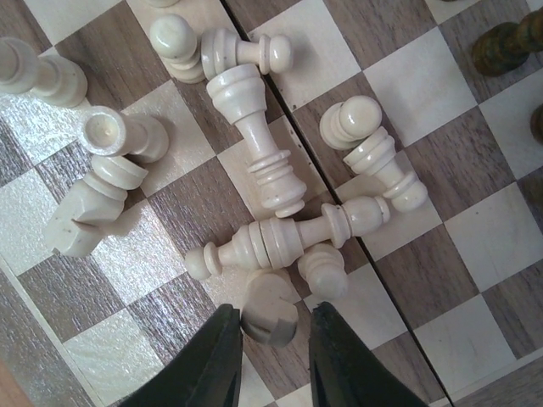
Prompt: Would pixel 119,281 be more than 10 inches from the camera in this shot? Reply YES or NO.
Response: NO

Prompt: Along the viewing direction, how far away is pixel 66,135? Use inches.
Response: 4.6 inches

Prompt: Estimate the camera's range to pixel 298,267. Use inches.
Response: 4.5 inches

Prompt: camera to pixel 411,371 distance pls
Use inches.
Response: 4.9 inches

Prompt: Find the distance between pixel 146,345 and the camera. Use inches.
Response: 5.0 inches

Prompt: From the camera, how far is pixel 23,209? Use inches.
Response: 4.8 inches

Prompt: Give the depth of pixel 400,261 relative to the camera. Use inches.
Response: 4.8 inches

